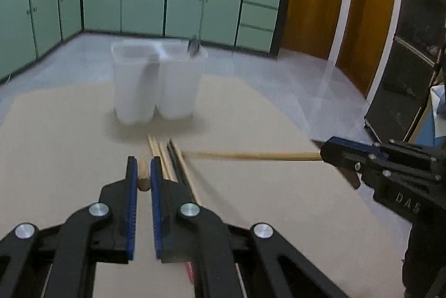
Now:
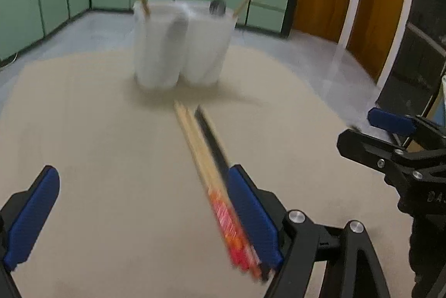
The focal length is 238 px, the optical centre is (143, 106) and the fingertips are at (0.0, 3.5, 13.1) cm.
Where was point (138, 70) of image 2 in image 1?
[116, 106]
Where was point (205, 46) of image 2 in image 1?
[178, 83]
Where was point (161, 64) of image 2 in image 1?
[136, 101]
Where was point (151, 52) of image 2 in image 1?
[126, 90]
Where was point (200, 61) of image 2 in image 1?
[173, 96]
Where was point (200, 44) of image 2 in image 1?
[172, 82]
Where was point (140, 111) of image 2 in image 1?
[116, 144]
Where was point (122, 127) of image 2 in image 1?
[100, 159]
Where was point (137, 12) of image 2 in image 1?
[113, 55]
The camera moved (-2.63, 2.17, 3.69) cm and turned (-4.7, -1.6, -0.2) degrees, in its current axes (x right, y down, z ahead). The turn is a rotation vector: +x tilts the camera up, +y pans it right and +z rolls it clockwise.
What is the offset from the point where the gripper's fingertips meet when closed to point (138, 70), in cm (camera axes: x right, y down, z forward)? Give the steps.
Match in image 1: (116, 106)
Lens distortion: small
With the camera's turn undone = (116, 106) rotated by (4.7, 1.6, 0.2) degrees = (123, 86)
Disparity in y = 86 − 70 = 16 px
Pixels from centre = 86 − 106 = -20 px
Depth = (focal length × move down − pixels from centre × move ahead) / disparity = (238 × 2.17 − (-20) × 3.69) / 16 = (516.46 − (-73.8)) / 16 = 590.26 / 16 = 36.9 cm
Right of the camera = (x − centre x) × depth / focal length = (138 − 143) × 36.9 / 238 = -0.8 cm
Down from the camera = (y − centre y) × depth / focal length = (70 − 106) × 36.9 / 238 = -5.6 cm
From the fingertips = (right, down, depth) − fingertips = (-0.8, -5.6, 36.9) − (0.0, 3.5, 13.1) = (-0.8, -9.1, 23.8) cm
Between the fingers? no
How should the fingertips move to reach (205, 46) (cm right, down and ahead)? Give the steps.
Match in image 1: (178, 83)
Lens distortion: too large to triangulate
Depth by eye ≈ 33.3 cm
Right of the camera ≈ 9.1 cm
Down from the camera ≈ -8.8 cm
From the fingertips = (right, down, depth) − fingertips = (9.1, -8.8, 33.3) − (0.0, 3.5, 13.1) = (9.1, -12.3, 20.2) cm
Between the fingers? no
